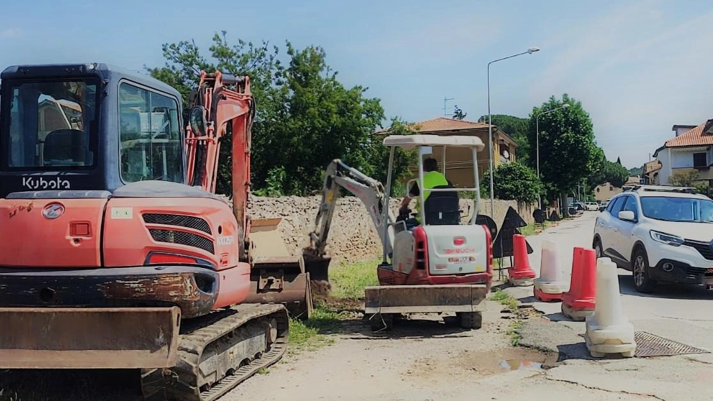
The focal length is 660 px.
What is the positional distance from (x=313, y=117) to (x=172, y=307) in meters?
20.7

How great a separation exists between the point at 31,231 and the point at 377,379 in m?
3.56

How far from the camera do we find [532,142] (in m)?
54.8

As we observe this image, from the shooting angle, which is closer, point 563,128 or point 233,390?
point 233,390

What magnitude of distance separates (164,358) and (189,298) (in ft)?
1.84

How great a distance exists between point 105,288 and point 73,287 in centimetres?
27

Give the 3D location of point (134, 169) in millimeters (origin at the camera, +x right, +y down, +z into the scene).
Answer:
(-2028, -286, 6020)

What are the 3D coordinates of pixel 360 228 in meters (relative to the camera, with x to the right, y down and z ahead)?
(0.14, 0.84, 20.05)

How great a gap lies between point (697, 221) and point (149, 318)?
9988 millimetres

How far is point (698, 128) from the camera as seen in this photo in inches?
2657

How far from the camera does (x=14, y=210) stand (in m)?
5.46

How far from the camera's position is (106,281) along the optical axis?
5426 mm

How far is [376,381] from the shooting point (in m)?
6.70

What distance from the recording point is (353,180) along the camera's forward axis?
11.1 metres

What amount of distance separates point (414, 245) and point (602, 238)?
6.28 meters

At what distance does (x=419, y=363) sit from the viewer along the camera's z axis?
7418 mm

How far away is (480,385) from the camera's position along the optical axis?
20.8ft

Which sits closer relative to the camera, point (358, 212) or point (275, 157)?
point (358, 212)

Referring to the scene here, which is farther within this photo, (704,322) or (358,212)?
(358,212)

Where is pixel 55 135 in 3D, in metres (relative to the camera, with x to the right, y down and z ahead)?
(-2.67, -0.58, 5.84)

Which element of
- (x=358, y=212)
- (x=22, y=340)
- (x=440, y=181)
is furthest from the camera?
(x=358, y=212)

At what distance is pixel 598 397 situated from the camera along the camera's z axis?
5770 mm

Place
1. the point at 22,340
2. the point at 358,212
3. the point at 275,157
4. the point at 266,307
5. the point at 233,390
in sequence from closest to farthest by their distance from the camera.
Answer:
the point at 22,340 → the point at 233,390 → the point at 266,307 → the point at 358,212 → the point at 275,157
